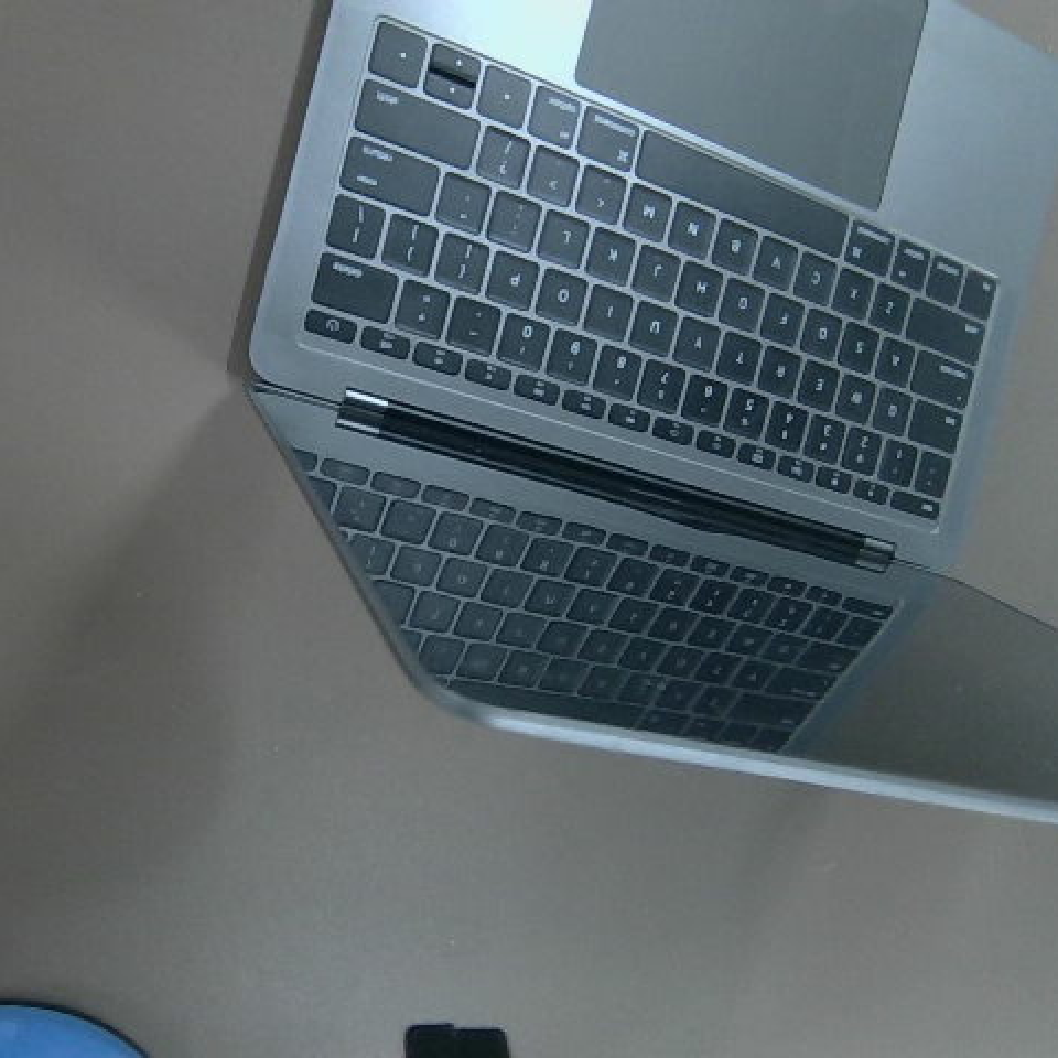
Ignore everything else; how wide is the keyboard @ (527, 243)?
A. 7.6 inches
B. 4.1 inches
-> B
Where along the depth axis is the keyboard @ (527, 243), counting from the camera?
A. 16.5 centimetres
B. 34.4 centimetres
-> B
